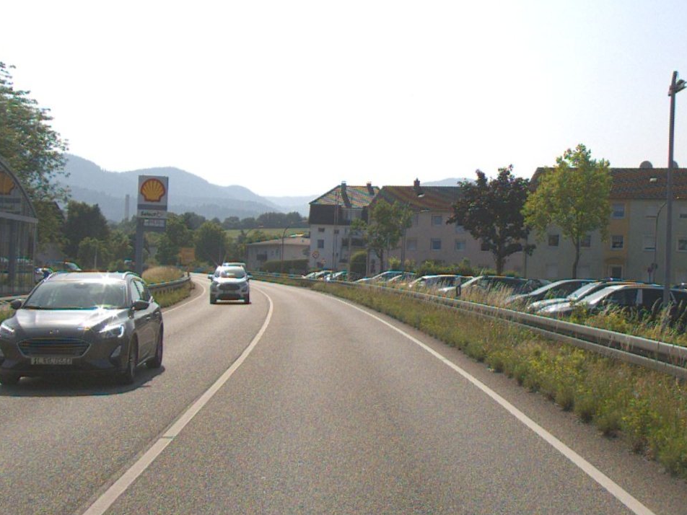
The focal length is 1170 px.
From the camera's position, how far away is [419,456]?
32.4 ft

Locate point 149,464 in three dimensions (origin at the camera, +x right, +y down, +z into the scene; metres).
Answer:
(-1.57, 1.60, 9.47)

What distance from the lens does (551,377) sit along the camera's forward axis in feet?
47.3

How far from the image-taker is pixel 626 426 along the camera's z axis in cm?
1071

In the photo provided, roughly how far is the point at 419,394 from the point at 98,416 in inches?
170

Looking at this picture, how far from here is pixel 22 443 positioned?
1085cm

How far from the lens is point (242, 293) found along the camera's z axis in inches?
2099

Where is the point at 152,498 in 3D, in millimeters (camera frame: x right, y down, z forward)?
(-1320, 1591, 8097)

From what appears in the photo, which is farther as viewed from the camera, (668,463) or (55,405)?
(55,405)

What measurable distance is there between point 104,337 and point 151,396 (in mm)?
1808

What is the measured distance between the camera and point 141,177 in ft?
248

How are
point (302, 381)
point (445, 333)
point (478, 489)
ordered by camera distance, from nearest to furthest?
point (478, 489) → point (302, 381) → point (445, 333)

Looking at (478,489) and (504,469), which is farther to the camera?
(504,469)

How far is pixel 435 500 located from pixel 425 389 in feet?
25.2

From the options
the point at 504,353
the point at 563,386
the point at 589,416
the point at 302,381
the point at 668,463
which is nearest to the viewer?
the point at 668,463

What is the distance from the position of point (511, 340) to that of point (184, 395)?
6392 millimetres

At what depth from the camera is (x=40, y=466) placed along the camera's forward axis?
31.4ft

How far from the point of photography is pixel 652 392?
10.9 meters

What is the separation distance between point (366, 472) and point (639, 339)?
198 inches

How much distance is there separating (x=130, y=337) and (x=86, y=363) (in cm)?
67

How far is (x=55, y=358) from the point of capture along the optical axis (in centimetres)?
1625

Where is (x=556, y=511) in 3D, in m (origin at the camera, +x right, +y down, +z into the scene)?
(1.41, 1.60, 7.66)

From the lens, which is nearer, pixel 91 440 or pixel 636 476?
pixel 636 476
